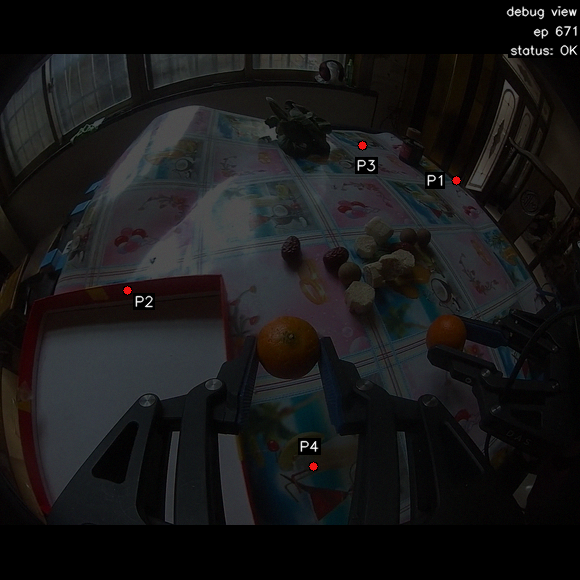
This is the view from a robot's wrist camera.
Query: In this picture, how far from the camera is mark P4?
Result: Approximately 12.5 centimeters
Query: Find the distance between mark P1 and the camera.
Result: Approximately 39.4 centimeters
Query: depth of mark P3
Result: Approximately 45.1 centimeters
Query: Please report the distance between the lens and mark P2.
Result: Approximately 16.7 centimeters
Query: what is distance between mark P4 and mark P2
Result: Approximately 21.4 centimeters
